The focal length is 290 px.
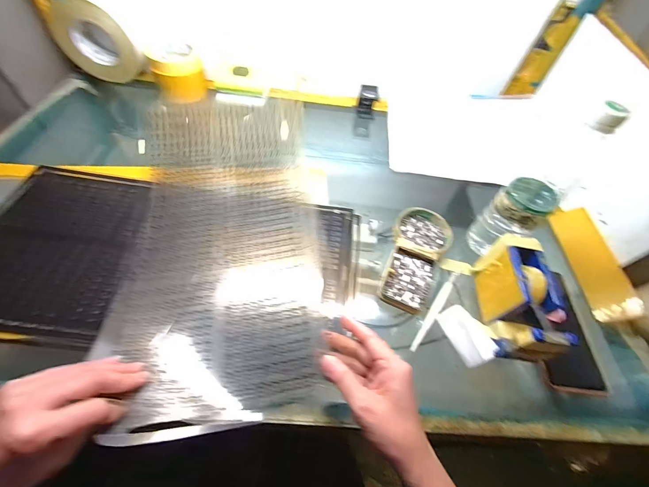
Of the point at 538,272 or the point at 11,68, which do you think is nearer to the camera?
the point at 538,272

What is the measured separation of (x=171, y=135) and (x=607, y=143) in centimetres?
71.5

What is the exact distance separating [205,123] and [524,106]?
61.8 centimetres

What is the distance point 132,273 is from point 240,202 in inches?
6.74

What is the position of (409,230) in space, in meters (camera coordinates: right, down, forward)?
(0.133, -0.021, 0.456)

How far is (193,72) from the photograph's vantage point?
581 millimetres

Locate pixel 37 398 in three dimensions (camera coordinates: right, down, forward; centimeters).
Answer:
(-20.9, 11.3, 21.2)

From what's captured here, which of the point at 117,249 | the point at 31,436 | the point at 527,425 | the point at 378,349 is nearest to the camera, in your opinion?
the point at 31,436

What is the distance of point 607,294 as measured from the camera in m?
0.42

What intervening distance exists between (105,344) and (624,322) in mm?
653

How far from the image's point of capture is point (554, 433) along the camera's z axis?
32.0 centimetres

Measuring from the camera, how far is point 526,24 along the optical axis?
566mm

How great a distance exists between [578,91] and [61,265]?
34.82 inches

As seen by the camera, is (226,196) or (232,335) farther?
(226,196)

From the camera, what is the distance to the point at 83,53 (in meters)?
0.58

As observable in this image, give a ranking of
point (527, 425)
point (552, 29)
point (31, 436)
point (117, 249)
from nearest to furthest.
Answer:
point (31, 436), point (527, 425), point (117, 249), point (552, 29)

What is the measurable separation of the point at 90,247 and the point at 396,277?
41.5cm

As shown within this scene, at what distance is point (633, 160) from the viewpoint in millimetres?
426

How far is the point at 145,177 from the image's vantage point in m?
0.47

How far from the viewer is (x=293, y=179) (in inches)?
18.62

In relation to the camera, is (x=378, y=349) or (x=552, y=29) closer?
(x=378, y=349)

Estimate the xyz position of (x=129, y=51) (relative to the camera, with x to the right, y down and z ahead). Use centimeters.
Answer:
(-39.2, -38.6, 58.5)

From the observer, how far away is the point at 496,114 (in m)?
0.61
